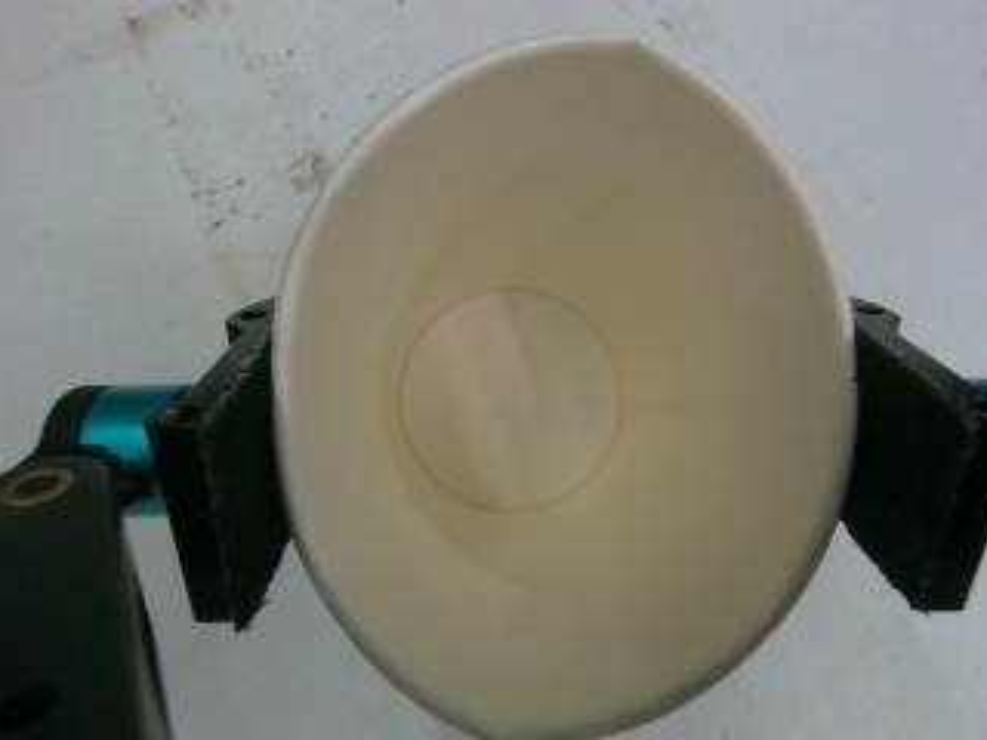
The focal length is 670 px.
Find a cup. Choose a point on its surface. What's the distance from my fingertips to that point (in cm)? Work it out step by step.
Where the fingertips would meet: at (552, 408), depth ≈ 11.2 cm
Cup: at (541, 402), depth ≈ 13.0 cm
Ahead = object depth − fingertip depth = 13.0 − 11.2 = 1.8 cm
Right of the fingertips ≈ -0.1 cm
Down from the fingertips ≈ 0.0 cm
Distance = √(ahead² + right² + down²) = √(1.8² + (-0.1)² + 0.0²) = 1.8 cm
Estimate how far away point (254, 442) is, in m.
0.079
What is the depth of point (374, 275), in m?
0.098
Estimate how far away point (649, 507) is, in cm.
10.9
